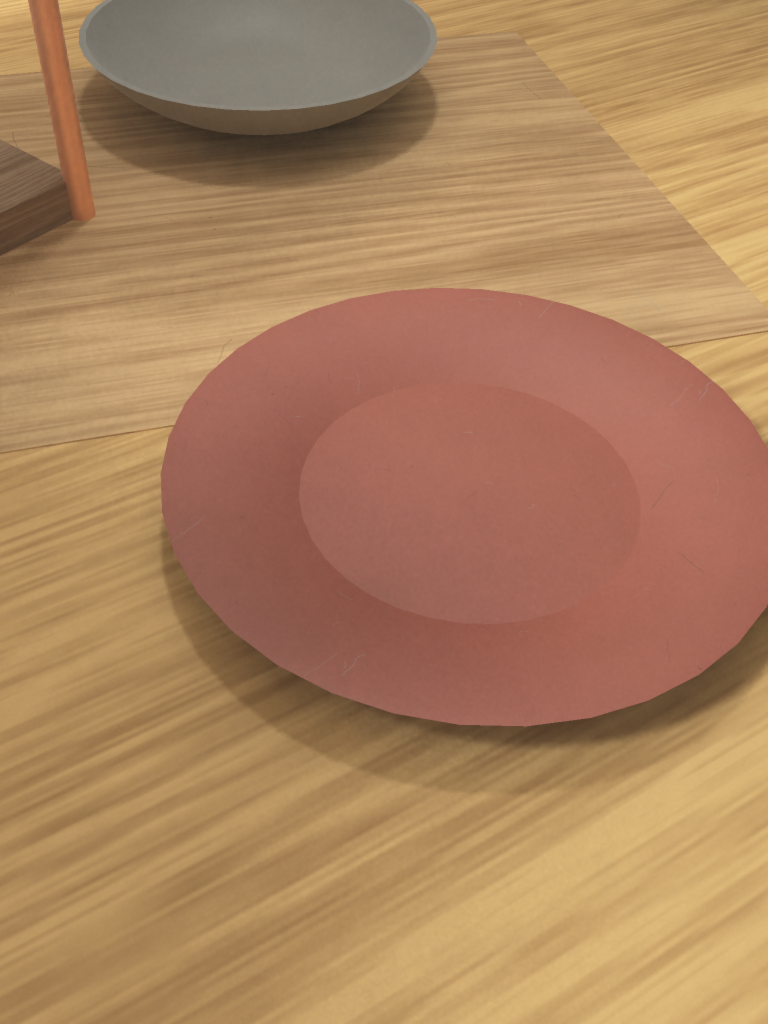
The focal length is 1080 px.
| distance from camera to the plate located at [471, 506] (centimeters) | 31.2 |
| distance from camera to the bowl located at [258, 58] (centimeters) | 52.0 |
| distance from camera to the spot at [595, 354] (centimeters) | 35.1 |
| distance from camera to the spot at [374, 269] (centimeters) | 40.3 |
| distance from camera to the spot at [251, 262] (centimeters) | 40.4 |
